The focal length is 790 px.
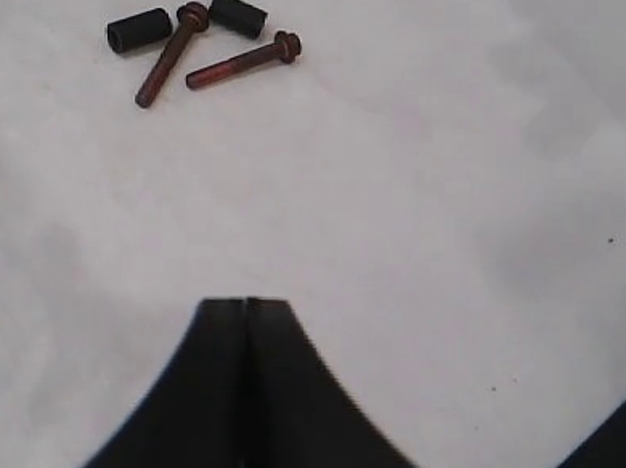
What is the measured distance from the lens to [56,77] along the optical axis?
0.401m

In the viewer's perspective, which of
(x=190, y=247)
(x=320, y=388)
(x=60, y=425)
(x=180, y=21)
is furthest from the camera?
(x=180, y=21)

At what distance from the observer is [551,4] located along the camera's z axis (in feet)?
1.800

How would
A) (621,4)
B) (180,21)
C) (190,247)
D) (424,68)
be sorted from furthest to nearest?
1. (621,4)
2. (424,68)
3. (180,21)
4. (190,247)

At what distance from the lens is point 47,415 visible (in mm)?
339

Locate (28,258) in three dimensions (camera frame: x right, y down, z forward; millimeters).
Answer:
(-131, 12, 360)

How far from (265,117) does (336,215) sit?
2.64 inches

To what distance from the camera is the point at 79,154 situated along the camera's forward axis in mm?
388

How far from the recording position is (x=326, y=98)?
454mm

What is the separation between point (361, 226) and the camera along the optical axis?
0.428m

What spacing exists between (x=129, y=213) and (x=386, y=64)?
18.9 cm

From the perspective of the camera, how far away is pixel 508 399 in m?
0.417

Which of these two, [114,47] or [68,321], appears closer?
[68,321]

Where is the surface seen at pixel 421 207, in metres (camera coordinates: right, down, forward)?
(0.059, -0.015, 0.446)

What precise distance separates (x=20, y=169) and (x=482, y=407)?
0.834 feet

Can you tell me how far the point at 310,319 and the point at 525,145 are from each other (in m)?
0.186

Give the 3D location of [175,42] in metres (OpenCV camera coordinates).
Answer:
(-0.075, -0.105, 0.423)

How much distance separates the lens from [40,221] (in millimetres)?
369

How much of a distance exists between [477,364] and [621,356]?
0.087 metres

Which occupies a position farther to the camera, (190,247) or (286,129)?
(286,129)

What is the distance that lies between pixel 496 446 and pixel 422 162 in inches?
6.03

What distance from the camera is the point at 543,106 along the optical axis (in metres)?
0.507

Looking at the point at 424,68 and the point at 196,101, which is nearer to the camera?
the point at 196,101
